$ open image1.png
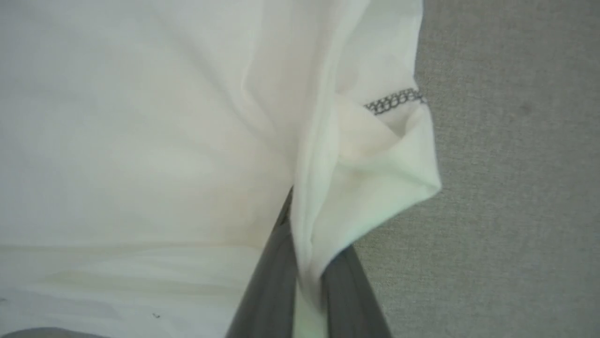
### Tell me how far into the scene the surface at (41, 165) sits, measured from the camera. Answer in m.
0.119 m.

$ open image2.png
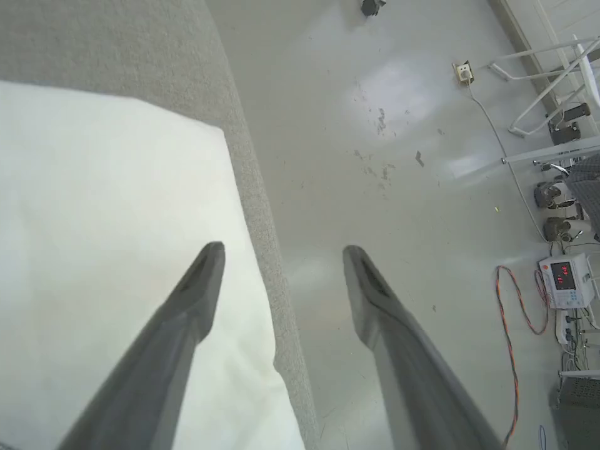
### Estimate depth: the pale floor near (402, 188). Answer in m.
1.036 m.

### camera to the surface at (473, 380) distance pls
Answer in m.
1.098 m.

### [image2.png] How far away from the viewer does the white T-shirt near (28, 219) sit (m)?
0.122 m.

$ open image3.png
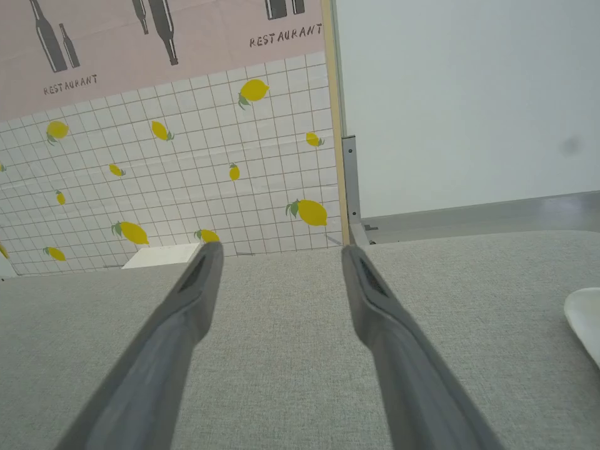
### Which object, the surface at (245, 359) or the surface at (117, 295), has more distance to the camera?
The surface at (117, 295).

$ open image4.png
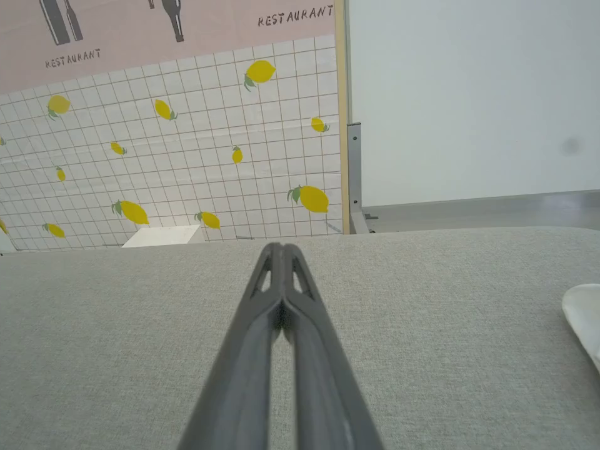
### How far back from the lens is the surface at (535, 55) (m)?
0.882 m.

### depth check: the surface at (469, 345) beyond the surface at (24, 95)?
No.

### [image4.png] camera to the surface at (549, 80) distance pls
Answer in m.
0.911 m.

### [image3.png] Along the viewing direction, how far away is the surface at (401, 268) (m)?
0.354 m.

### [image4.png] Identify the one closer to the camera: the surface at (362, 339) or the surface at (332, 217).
The surface at (362, 339).

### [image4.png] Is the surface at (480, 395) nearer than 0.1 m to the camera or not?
No.

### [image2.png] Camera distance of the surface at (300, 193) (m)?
0.755 m.

